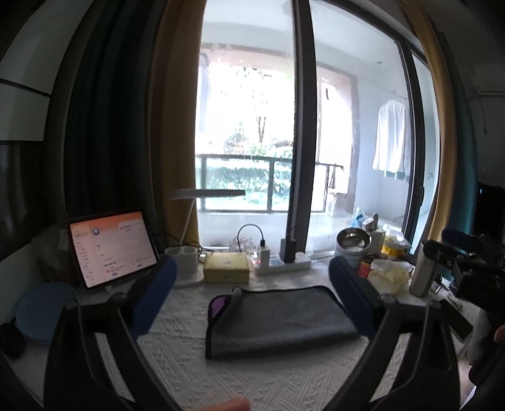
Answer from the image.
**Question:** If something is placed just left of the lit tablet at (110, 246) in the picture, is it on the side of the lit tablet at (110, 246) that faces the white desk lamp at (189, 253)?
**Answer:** no

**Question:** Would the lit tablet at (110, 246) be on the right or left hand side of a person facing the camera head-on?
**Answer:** right

